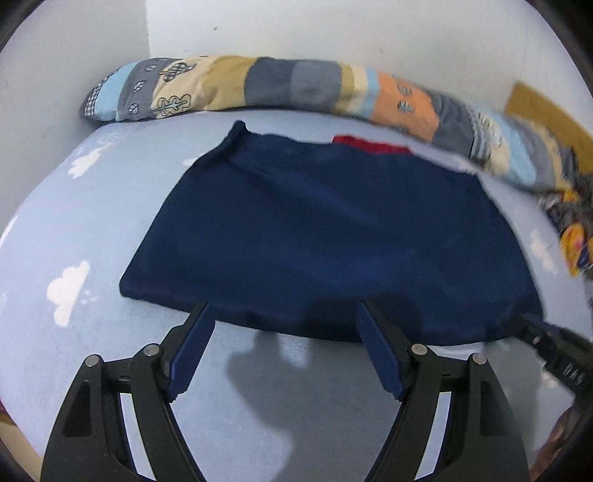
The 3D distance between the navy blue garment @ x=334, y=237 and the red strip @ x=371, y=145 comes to 231 mm.
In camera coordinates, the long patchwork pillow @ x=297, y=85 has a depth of 419 mm.
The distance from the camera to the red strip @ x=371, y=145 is 357 mm.
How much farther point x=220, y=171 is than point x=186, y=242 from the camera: 66 mm.
